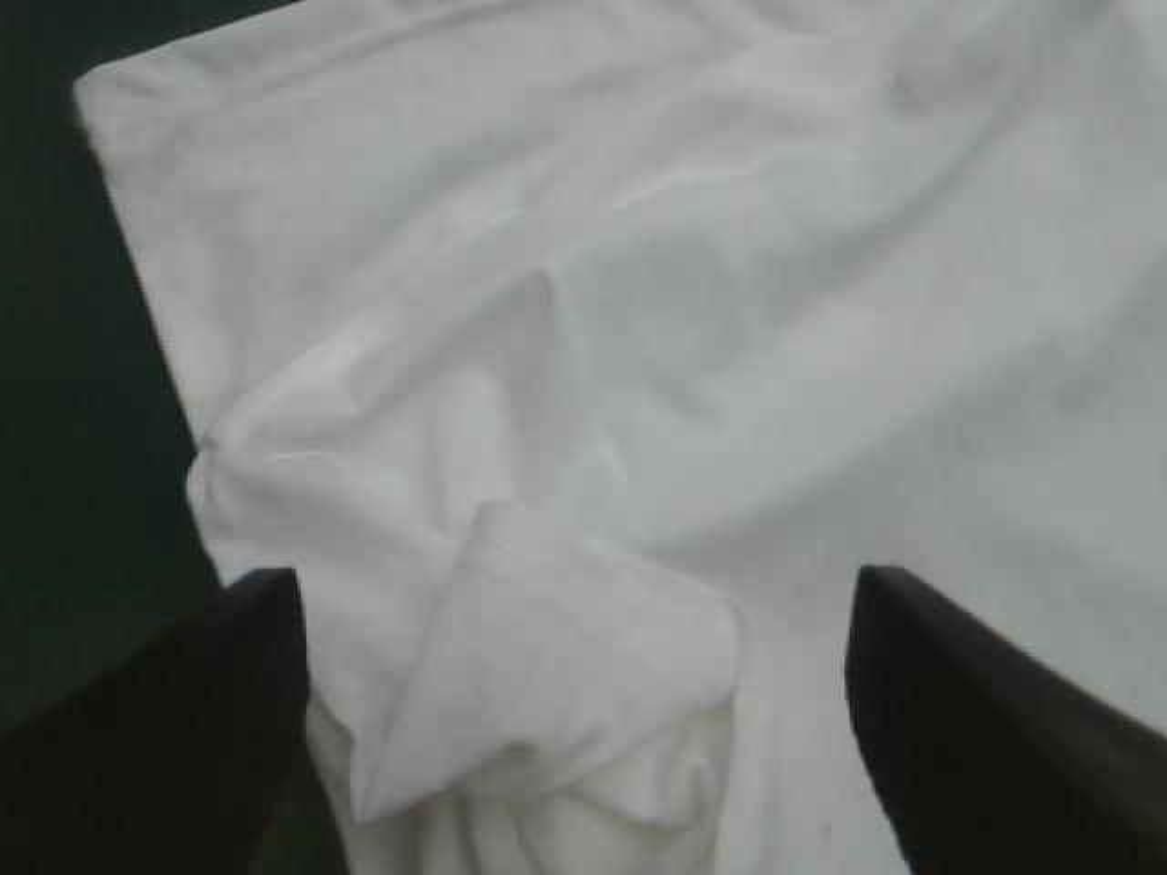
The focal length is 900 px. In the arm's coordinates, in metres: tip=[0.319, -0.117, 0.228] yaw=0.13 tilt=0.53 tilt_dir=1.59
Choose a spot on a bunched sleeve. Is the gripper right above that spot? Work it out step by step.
Bunched sleeve: at (549, 673)
Going straight down, the gripper lands at: (555, 585)
Gap right in the image ≈ -0.002 m
Gap up in the image ≈ -0.021 m
Image right, in the arm's axes = (cos(yaw), sin(yaw)) = (cos(0.13), sin(0.13)) = (0.992, 0.130)
Image up, in the arm's axes = (-sin(yaw), cos(yaw)) = (-0.130, 0.992)
Move = gap right × image right + gap up × image up = -0.002 × (0.992, 0.130) + (-0.021) × (-0.130, 0.992) = (0.001, -0.021) m
Target = tip + move = (0.319, -0.117) + (0.001, -0.021) = (0.320, -0.138) m
Distance to move = √(0.001² + (-0.021)²) = 0.021 m
Lined up (within 0.02 m)? 0.021 ≥ 0.02, so no
